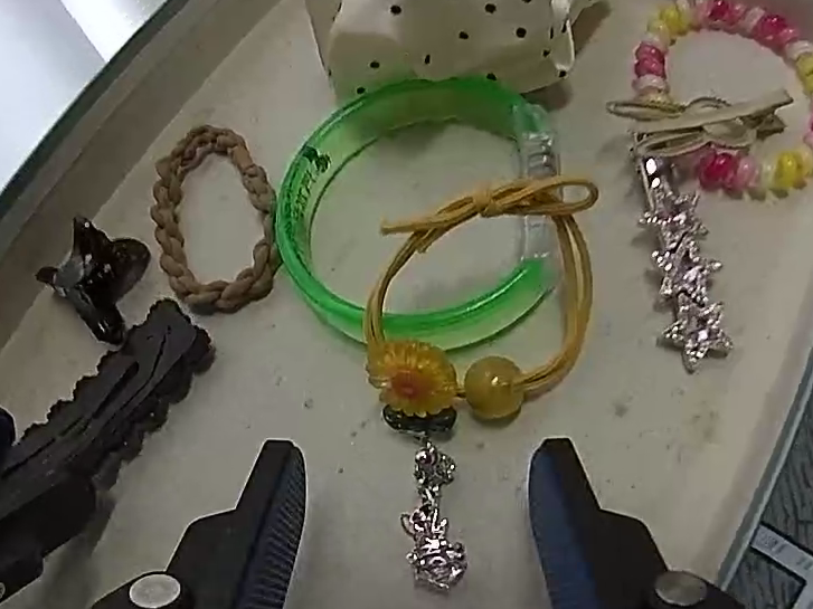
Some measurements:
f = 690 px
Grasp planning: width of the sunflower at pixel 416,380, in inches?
0.7 inches.
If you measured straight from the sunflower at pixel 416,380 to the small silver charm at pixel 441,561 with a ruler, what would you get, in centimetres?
4.0 centimetres.
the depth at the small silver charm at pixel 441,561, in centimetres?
13.9 centimetres.
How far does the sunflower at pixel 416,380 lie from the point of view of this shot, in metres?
0.142 metres.
